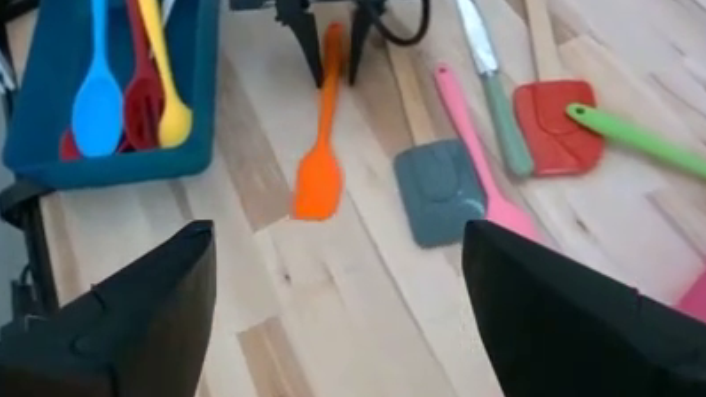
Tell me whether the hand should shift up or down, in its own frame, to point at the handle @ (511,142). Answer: Move the gripper down.
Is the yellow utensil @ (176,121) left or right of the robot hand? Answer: left
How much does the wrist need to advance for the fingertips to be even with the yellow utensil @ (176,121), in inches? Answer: The yellow utensil @ (176,121): 16.5 inches.
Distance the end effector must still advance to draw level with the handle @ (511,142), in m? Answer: 0.346 meters in the pointing direction.
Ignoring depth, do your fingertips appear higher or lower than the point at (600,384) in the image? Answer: In the image, the fingertips appear higher than the point at (600,384).
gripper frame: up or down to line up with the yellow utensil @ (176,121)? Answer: Move the gripper down.
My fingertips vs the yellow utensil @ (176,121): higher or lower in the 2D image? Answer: The fingertips are lower in the 2D image.
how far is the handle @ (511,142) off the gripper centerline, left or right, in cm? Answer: About 17.1 centimeters right.
